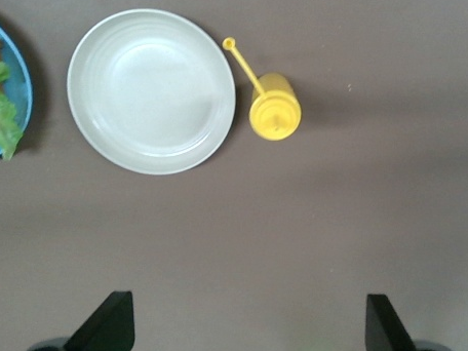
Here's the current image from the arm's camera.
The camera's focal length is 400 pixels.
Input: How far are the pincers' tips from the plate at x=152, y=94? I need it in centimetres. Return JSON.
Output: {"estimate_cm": 39.2}
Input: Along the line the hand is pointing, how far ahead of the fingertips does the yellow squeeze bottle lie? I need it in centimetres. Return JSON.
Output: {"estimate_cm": 20.8}
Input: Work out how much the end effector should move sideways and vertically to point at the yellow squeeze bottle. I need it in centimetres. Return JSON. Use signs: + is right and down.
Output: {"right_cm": 0.9, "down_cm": -7.7}
